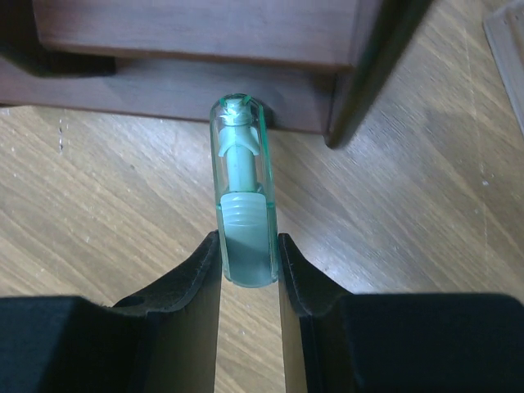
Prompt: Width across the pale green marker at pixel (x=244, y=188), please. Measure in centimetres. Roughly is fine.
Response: 2 centimeters

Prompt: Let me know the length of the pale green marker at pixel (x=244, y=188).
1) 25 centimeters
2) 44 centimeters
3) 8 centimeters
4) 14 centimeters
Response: 3

